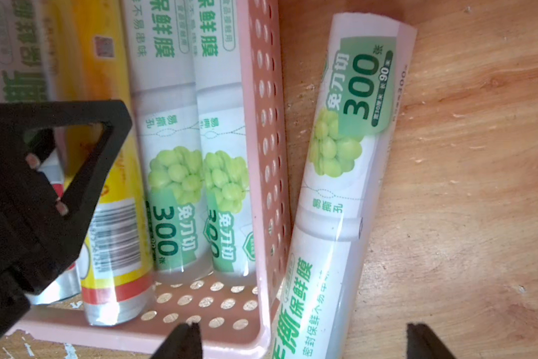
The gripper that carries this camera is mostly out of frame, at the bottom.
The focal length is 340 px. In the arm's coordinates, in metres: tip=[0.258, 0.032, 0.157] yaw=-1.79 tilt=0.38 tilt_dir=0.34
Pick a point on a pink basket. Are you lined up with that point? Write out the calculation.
Pink basket: at (235, 309)
Where the gripper would land: (348, 224)
Gap right in the image ~ -0.066 m
Gap up in the image ~ -0.052 m
Image right, in the arm's axes = (cos(yaw), sin(yaw)) = (cos(-1.79), sin(-1.79)) = (-0.217, -0.976)
Image up, in the arm's axes = (-sin(yaw), cos(yaw)) = (0.976, -0.217)
Move = gap right * image right + gap up * image up = -0.066 * (-0.217, -0.976) + (-0.052) * (0.976, -0.217) = (-0.036, 0.076) m
Target = tip + move = (0.258, 0.032) + (-0.036, 0.076) = (0.222, 0.108) m
Length of the move = sqrt((-0.036)**2 + 0.076**2) = 0.084 m
Lined up (within 0.02 m)? 0.084 >= 0.02, so no
